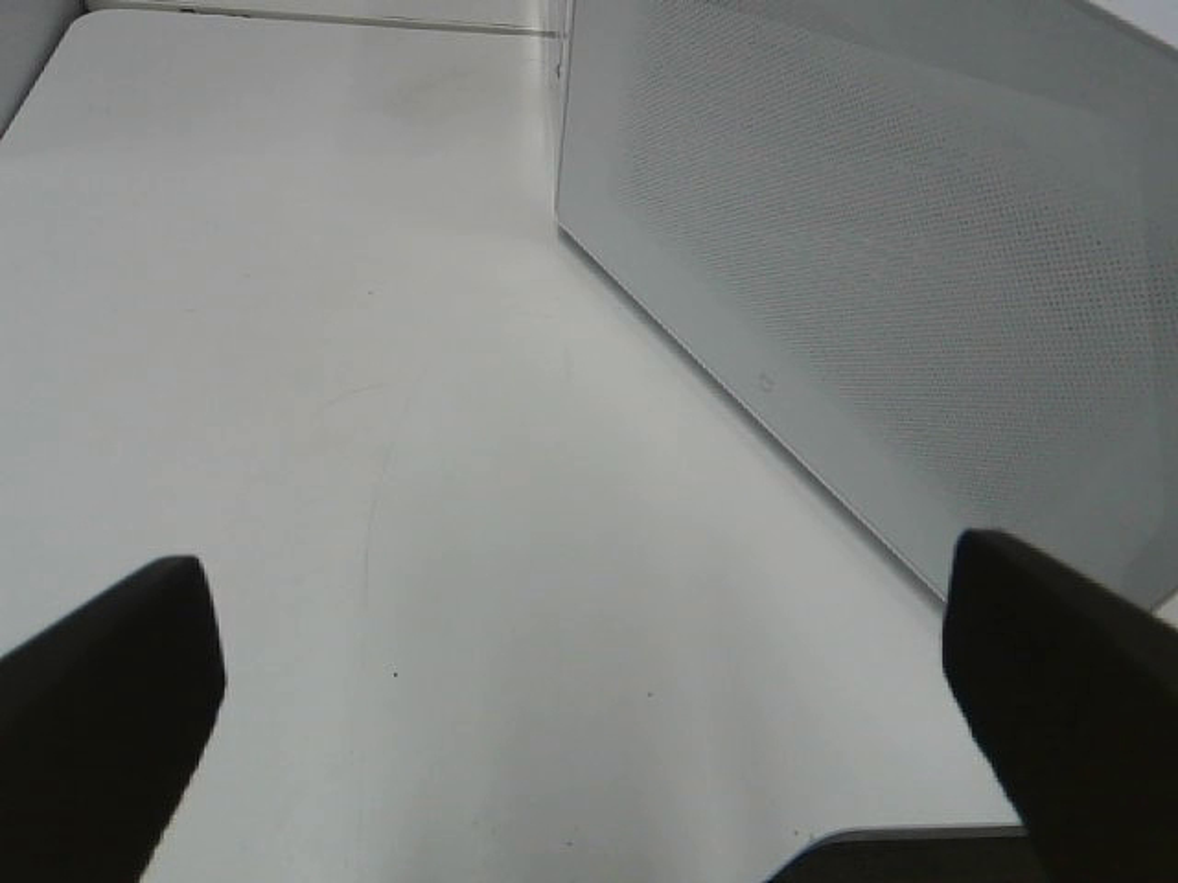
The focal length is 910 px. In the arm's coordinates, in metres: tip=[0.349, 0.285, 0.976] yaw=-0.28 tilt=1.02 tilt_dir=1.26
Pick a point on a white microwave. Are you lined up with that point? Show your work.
White microwave: pixel (893, 212)
Spot straight below the gripper: below the picture
Error right in the picture ≈ 0.119 m
Error up in the picture ≈ 0.209 m
Picture right, in the arm's axes = (cos(yaw), sin(yaw)) = (cos(-0.28), sin(-0.28)) = (0.961, -0.276)
Picture up, in the arm's axes = (-sin(yaw), cos(yaw)) = (0.276, 0.961)
Move = error right × picture right + error up × picture up = 0.119 × (0.961, -0.276) + 0.209 × (0.276, 0.961) = (0.172, 0.168) m
Goal = tip + move = (0.349, 0.285) + (0.172, 0.168) = (0.521, 0.453) m
Distance to move = √(0.172² + 0.168²) = 0.240 m
Lined up (within 0.02 m)? 0.240 ≥ 0.02, so no
